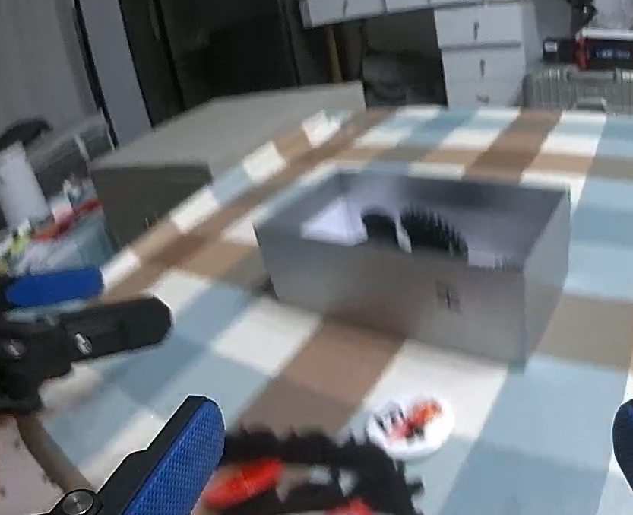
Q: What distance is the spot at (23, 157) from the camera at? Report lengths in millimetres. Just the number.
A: 1103
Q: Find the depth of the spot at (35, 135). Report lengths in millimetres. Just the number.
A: 2019
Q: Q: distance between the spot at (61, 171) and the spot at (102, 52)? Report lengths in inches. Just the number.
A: 65
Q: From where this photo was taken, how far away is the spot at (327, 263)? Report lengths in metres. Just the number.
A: 0.28
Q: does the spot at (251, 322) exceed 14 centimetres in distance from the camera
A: Yes.
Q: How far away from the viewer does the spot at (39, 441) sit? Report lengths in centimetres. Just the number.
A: 27
